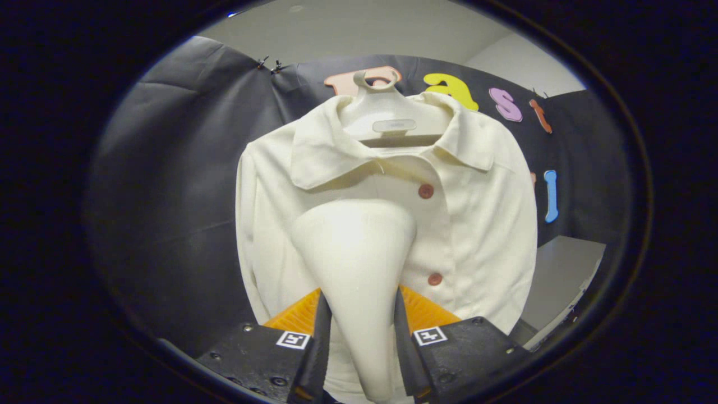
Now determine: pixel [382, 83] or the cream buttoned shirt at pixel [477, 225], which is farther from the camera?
pixel [382, 83]
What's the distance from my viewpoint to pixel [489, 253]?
~154 millimetres
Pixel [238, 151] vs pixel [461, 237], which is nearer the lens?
pixel [461, 237]
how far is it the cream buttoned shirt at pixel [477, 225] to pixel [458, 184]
~52 millimetres
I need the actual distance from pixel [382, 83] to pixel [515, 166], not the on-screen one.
~555 millimetres
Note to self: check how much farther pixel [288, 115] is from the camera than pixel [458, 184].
~358 millimetres
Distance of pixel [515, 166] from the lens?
~167 millimetres
